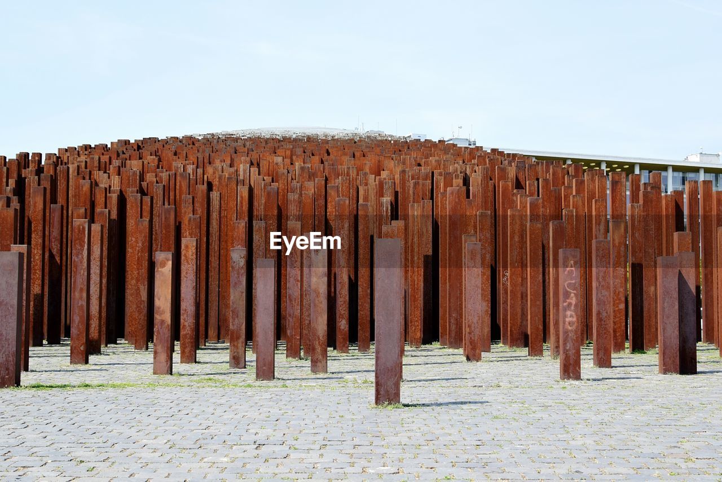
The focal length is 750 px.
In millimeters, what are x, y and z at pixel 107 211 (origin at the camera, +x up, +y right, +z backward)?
(401, -3431, -10148)

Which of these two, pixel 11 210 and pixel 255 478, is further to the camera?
pixel 11 210

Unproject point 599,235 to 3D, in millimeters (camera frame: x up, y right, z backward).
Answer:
(80, 3237, -10188)

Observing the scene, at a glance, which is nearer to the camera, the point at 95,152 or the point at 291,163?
the point at 291,163

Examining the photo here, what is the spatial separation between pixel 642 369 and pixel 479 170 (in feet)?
14.8

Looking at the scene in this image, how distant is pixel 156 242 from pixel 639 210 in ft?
22.0

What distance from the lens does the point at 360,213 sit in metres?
10.0

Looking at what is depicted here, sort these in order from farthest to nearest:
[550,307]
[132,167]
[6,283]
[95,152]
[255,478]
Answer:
[95,152] > [132,167] > [550,307] > [6,283] > [255,478]

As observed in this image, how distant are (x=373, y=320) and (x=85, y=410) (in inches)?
221

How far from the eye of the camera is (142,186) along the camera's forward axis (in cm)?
1179

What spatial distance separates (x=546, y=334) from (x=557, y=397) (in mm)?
4008

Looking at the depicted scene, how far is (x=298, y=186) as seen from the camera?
10.6 metres

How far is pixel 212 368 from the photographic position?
322 inches

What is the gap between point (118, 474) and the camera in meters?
4.05

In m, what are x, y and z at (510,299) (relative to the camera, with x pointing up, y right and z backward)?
(-0.75, 1.91, -9.62)

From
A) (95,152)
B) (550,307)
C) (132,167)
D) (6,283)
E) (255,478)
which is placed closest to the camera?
(255,478)

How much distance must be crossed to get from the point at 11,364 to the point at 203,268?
3811 millimetres

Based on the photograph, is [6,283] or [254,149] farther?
[254,149]

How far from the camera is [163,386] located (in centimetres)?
697

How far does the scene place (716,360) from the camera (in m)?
9.03

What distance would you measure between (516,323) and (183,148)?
11299 millimetres

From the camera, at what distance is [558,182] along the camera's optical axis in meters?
11.9

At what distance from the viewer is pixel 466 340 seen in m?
8.55
